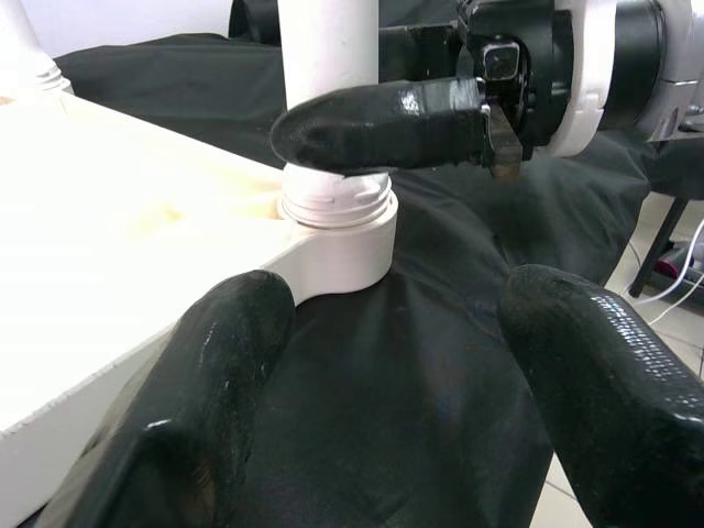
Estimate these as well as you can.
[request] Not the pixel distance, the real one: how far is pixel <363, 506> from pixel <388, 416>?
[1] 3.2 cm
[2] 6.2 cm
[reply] [1]
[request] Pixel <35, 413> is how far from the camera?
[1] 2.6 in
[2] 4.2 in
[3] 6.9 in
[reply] [2]
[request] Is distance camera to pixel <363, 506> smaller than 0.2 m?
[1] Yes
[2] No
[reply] [1]
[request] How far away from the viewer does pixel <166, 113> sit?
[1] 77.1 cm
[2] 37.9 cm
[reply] [2]
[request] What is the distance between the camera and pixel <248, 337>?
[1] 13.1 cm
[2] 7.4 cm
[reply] [2]
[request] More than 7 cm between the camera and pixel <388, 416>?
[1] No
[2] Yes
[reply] [2]
